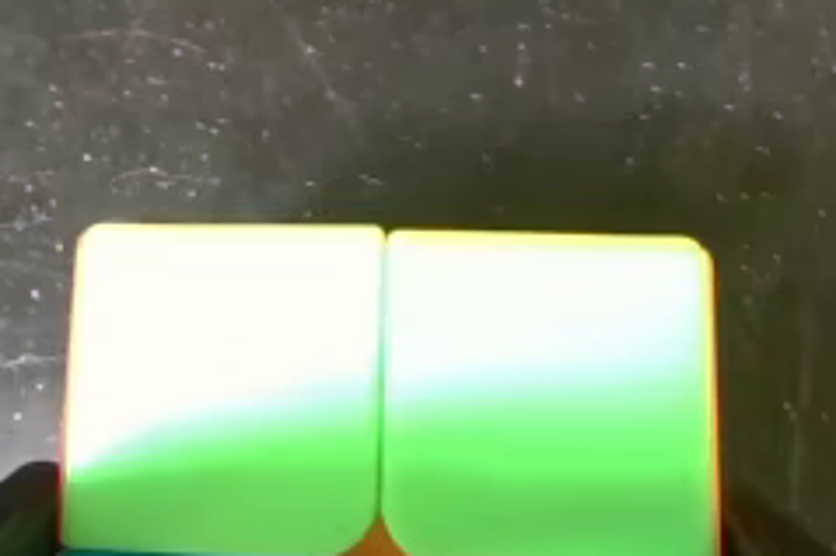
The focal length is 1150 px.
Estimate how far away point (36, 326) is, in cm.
14.2
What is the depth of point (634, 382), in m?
0.084
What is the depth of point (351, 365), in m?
0.086
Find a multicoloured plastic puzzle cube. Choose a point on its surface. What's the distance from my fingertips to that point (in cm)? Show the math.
Where the fingertips would meet: at (389, 496), depth ≈ 9.9 cm
Multicoloured plastic puzzle cube: at (393, 393), depth ≈ 8.5 cm
Ahead = object depth - fingertip depth = 8.5 - 9.9 = -1.4 cm
Right of the fingertips ≈ 0.0 cm
Down from the fingertips ≈ -1.2 cm
Distance = √(ahead² + right² + down²) = √((-1.4)² + 0.0² + (-1.2)²) = 1.8 cm
